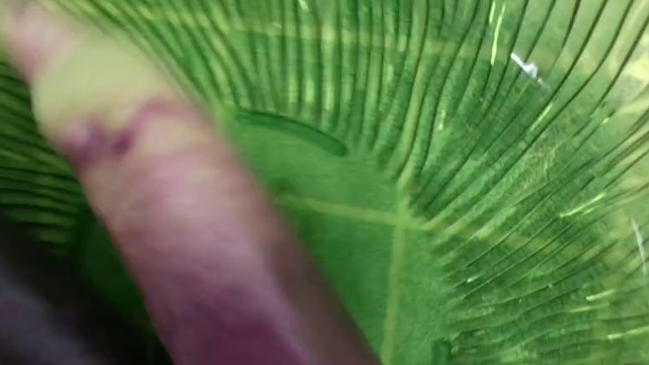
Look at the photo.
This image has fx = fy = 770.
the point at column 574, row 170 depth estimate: 15 cm.
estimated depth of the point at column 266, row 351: 14 cm.
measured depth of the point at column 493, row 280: 16 cm.
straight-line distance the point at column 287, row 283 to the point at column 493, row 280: 5 cm.
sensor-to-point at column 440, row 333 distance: 17 cm.
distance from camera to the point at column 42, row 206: 20 cm.
